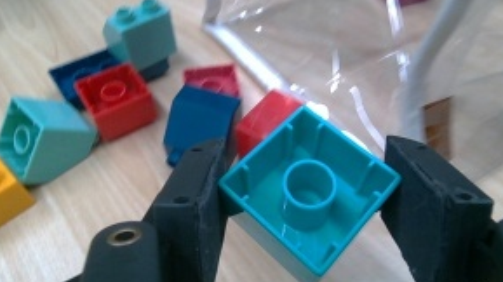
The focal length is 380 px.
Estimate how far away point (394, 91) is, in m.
0.237
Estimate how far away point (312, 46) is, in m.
0.266
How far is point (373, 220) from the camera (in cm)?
17.9
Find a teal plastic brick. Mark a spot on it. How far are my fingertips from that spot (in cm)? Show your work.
Where the fingertips would meet: at (304, 161), depth ≈ 11.2 cm
Teal plastic brick: at (47, 136), depth ≈ 17.5 cm
Forward = object depth − fingertip depth = 17.5 − 11.2 = 6.3 cm
Right of the fingertips ≈ -11.4 cm
Down from the fingertips ≈ -0.8 cm
Total distance = √(forward² + right² + down²) = √(6.3² + (-11.4)² + (-0.8)²) = 13.0 cm
